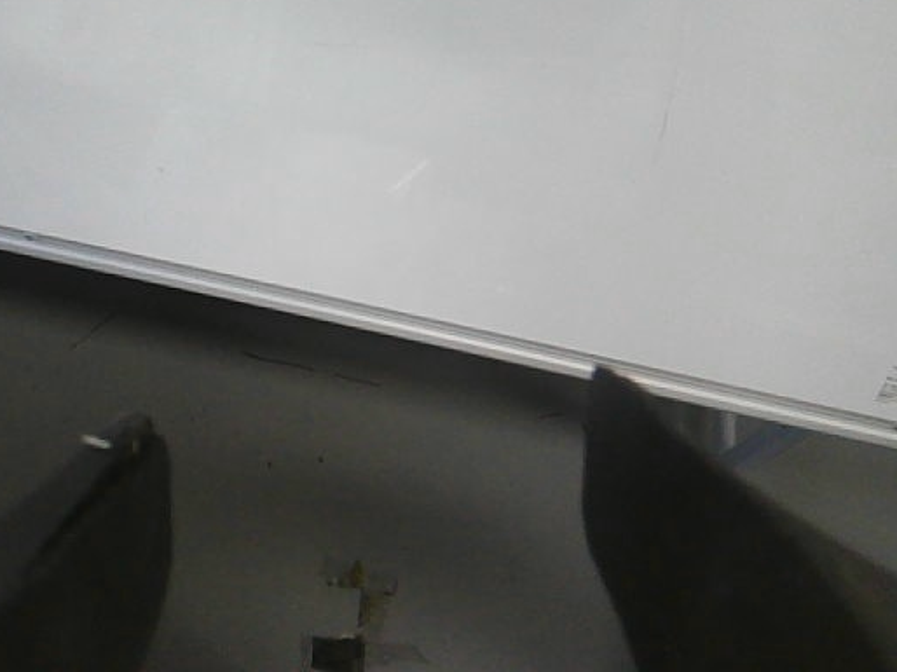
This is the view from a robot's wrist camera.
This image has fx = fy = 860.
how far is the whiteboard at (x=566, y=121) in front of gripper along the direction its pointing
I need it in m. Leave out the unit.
0.326
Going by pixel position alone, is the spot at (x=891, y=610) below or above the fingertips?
below
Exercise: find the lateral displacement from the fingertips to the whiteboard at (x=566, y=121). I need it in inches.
3.8 to the right
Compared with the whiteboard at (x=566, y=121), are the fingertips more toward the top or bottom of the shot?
bottom
